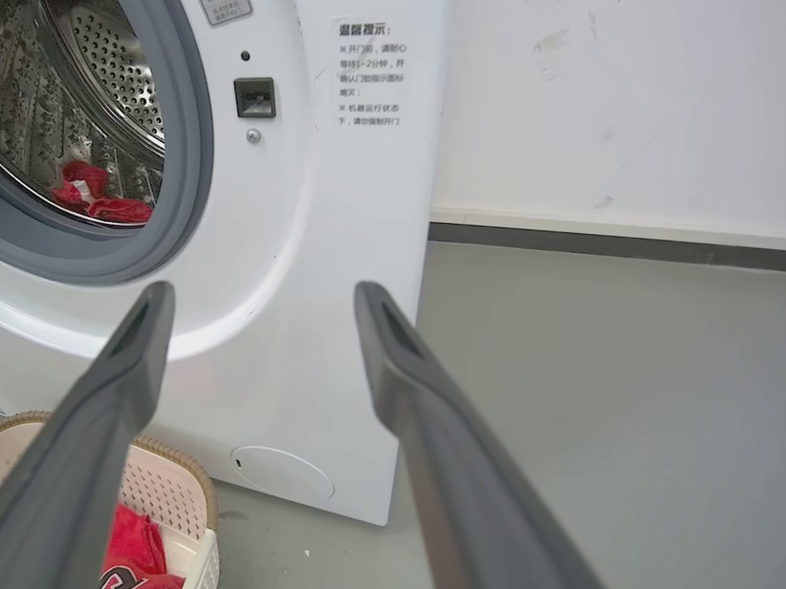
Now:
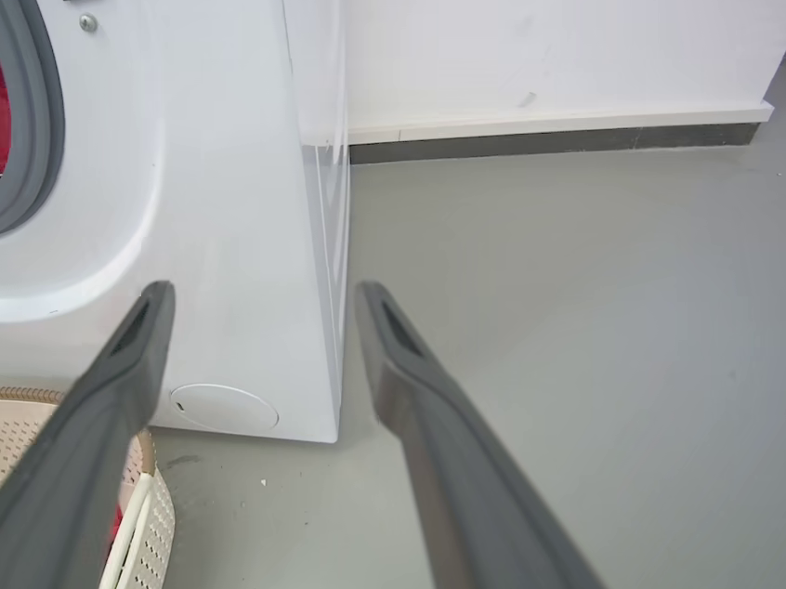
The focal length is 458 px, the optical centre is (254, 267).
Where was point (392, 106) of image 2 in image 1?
[466, 191]
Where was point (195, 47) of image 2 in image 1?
[350, 173]
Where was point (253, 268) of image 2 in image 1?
[349, 354]
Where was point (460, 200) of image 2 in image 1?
[525, 292]
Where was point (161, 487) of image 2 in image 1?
[215, 543]
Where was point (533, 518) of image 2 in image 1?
on the gripper
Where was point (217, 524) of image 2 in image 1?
[257, 586]
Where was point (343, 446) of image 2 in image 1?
[389, 529]
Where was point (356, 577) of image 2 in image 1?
out of view
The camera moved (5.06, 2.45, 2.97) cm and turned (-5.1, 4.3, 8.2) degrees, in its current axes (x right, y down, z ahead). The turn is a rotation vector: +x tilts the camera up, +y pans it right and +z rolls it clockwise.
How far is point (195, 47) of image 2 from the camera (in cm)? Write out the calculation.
In image 1: (350, 173)
Lens distortion: small
Corrected for the turn = (350, 173) rotated by (5.1, -4.3, -8.2) degrees = (299, 121)
Shift in x = 299 - 195 = 104 px
Pixels from centre = 299 - 254 = 45 px
Depth = (focal length × move right - pixels from centre × move ahead) / shift = (458 × 5.06 - 45 × 2.97) / 104 = (2317.48 - 133.65) / 104 = 2183.83 / 104 = 21.0 cm
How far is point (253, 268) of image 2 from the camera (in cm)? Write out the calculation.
In image 1: (349, 354)
Lens distortion: small
Corrected for the turn = (349, 354) rotated by (5.1, -4.3, -8.2) degrees = (321, 300)
Shift in x = 321 - 253 = 68 px
Pixels from centre = 321 - 254 = 67 px
Depth = (focal length × move right - pixels from centre × move ahead) / shift = (458 × 5.06 - 67 × 2.97) / 68 = (2317.48 - 198.99) / 68 = 2118.49 / 68 = 31.2 cm
